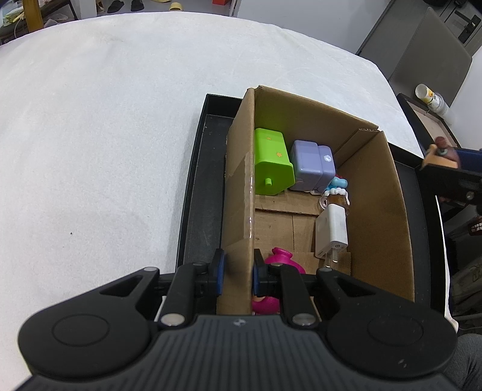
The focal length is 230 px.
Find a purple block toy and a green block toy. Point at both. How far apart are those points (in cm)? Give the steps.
Purple block toy: at (305, 159), depth ≈ 22.5 cm
Green block toy: at (273, 168), depth ≈ 20.4 cm
Offset in the image plane ≈ 4.0 cm
Depth offset = 22.5 - 20.4 = 2.1 cm
Distance = √(offset in the image plane² + depth offset²) = √(4.0² + 2.1²) = 4.5 cm
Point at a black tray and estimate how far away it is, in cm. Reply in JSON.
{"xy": [201, 220], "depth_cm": 22.5}
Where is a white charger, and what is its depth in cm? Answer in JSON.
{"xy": [330, 234], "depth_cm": 20.5}
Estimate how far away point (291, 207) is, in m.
0.244
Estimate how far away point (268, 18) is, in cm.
113.3
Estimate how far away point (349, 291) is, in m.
0.078
